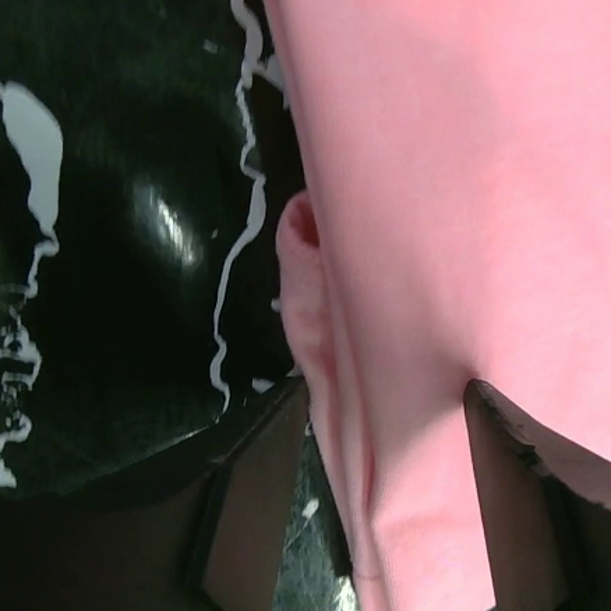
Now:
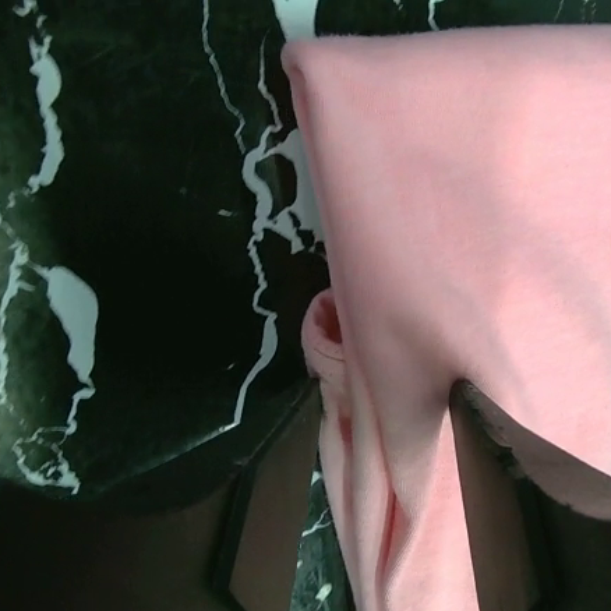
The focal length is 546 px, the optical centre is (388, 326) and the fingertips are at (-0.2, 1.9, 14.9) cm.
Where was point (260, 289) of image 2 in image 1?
[248, 145]
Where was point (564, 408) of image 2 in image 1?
[556, 325]
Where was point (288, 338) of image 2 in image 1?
[276, 208]
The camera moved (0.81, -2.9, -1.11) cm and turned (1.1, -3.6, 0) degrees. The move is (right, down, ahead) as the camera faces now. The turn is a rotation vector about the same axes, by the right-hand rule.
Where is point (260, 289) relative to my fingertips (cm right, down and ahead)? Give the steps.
Match in image 1: (248, 145)
Lens distortion: small
Without the rotation = (248, 145) rotated by (-1.1, 3.6, 0) degrees = (285, 159)
Disparity in y = 159 - 289 = -130 px
Pixels from centre = 159 - 326 = -167 px
Depth = (focal length * move down - pixels from centre * move ahead) / disparity = (546 * (-2.9) - (-167) * (-1.11)) / (-130) = (-1583.4 - 185.37) / (-130) = -1768.77 / (-130) = 13.6 cm
Right of the camera = (x - centre x) * depth / focal length = (260 - 388) * 13.6 / 546 = -3.2 cm
Down from the camera = (y - centre y) * depth / focal length = (289 - 326) * 13.6 / 546 = -0.9 cm
Offset = (right, down, depth) - fingertips = (-3.2, -0.9, 13.6) - (-0.2, 1.9, 14.9) = (-3.0, -2.8, -1.3) cm
Between the fingers? no
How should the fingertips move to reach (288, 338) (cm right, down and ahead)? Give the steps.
Match in image 1: (276, 208)
Lens distortion: small
Without the rotation = (276, 208) rotated by (-1.1, 3.6, 0) degrees = (312, 220)
Disparity in y = 220 - 338 = -118 px
Pixels from centre = 220 - 326 = -106 px
Depth = (focal length * move down - pixels from centre * move ahead) / disparity = (546 * (-2.9) - (-106) * (-1.11)) / (-118) = (-1583.4 - 117.66) / (-118) = -1701.06 / (-118) = 14.4 cm
Right of the camera = (x - centre x) * depth / focal length = (288 - 388) * 14.4 / 546 = -2.6 cm
Down from the camera = (y - centre y) * depth / focal length = (338 - 326) * 14.4 / 546 = 0.3 cm
Offset = (right, down, depth) - fingertips = (-2.6, 0.3, 14.4) - (-0.2, 1.9, 14.9) = (-2.4, -1.6, -0.5) cm
Between the fingers? maybe
